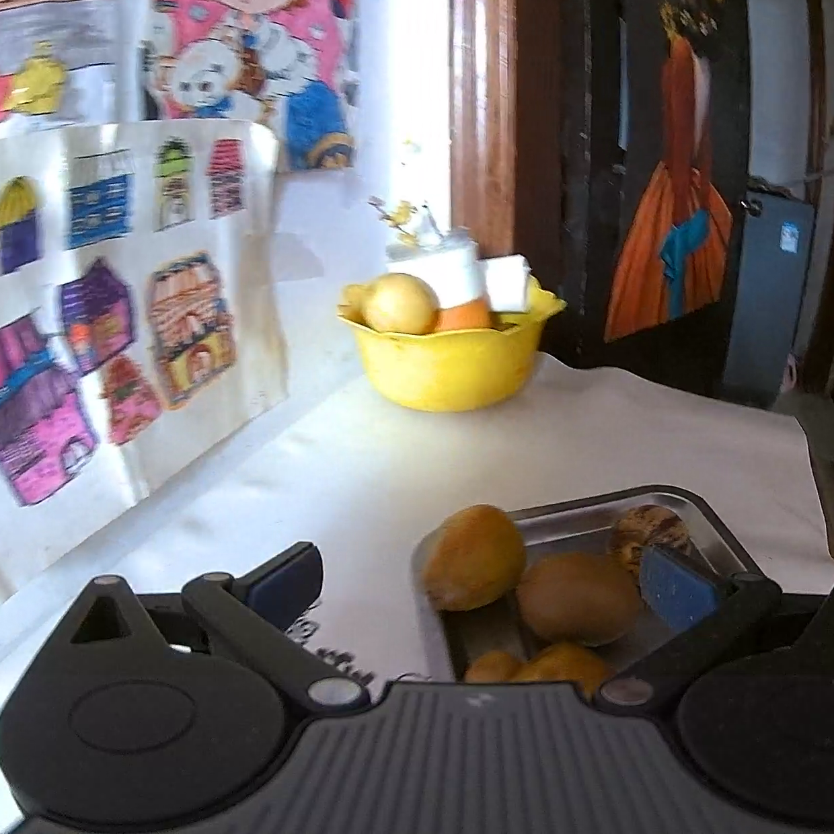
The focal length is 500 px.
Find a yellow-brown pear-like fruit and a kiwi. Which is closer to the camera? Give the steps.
Yellow-brown pear-like fruit: at (474, 557), depth ≈ 25.4 cm
Kiwi: at (578, 598), depth ≈ 22.9 cm
Depths: 22.9 < 25.4
Closer: kiwi
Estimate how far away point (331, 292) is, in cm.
47.5
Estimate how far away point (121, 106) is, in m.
0.209
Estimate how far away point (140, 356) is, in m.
0.282
